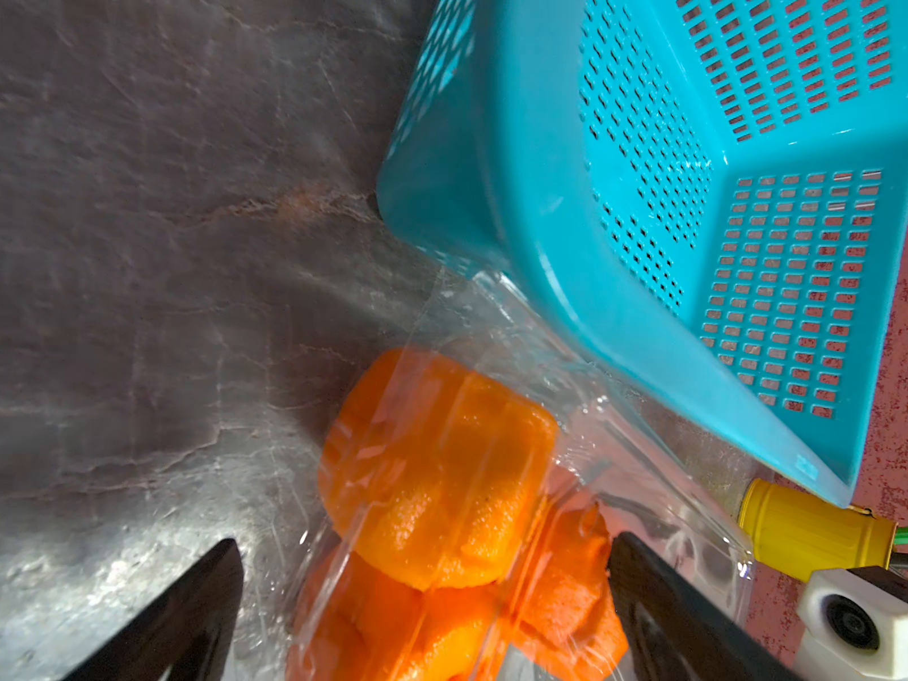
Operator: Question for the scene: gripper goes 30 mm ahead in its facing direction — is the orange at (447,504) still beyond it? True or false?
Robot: false
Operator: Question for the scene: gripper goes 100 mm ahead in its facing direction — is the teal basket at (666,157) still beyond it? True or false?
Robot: true
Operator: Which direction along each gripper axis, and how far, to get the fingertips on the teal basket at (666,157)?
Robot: right 166 mm, up 73 mm, forward 224 mm
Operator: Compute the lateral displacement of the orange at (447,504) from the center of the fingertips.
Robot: right 6 mm
